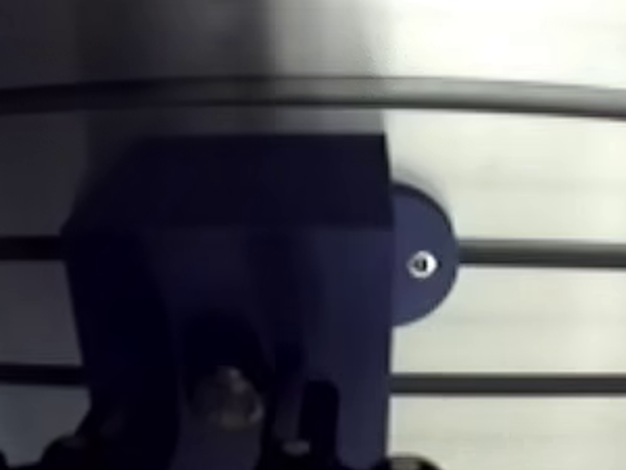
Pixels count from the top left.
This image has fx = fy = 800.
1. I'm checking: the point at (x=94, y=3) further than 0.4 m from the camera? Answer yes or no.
No.
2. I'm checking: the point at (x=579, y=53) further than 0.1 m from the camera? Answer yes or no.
Yes.
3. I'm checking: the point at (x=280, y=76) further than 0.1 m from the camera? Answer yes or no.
Yes.
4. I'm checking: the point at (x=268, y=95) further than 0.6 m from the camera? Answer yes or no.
No.
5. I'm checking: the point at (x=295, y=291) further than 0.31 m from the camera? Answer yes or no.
No.
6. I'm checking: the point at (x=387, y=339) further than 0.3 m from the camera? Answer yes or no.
No.
